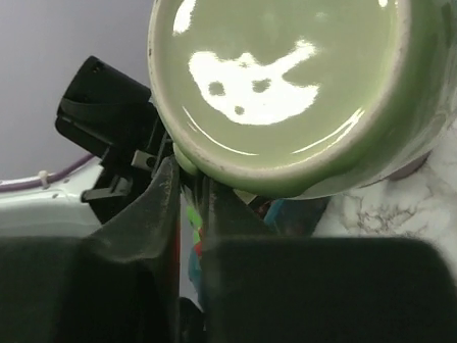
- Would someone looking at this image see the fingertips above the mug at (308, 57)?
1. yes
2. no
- 2
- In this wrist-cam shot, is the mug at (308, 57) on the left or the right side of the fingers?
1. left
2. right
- 2
